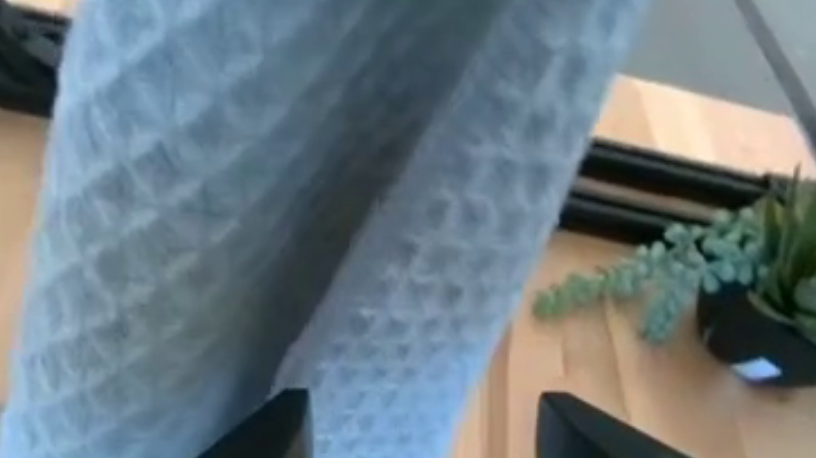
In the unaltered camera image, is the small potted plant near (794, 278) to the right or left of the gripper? right
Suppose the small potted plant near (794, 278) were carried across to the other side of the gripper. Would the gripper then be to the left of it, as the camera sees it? no
